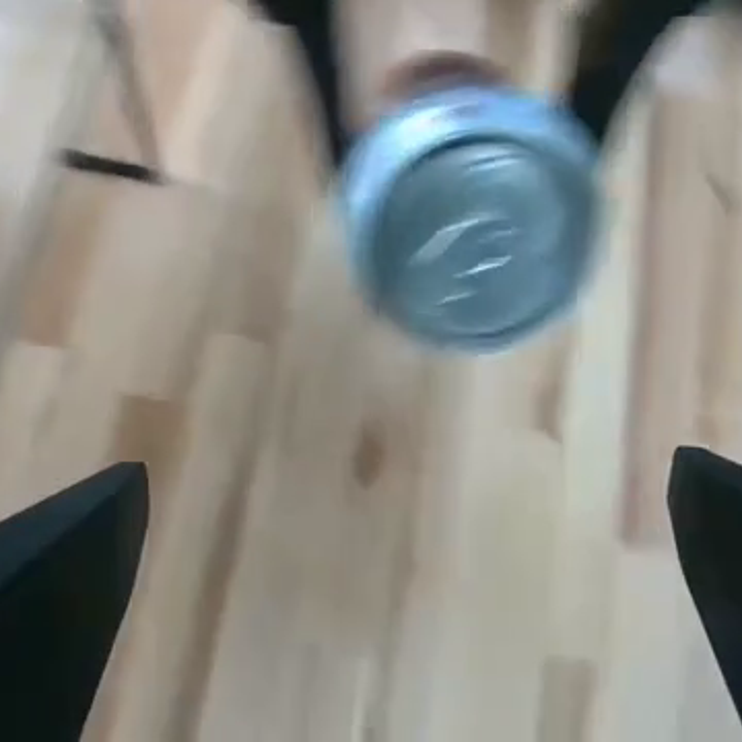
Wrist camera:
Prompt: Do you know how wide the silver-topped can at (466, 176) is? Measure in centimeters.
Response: 5.5 centimeters.

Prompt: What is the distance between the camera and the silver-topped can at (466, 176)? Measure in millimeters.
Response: 140 millimeters.

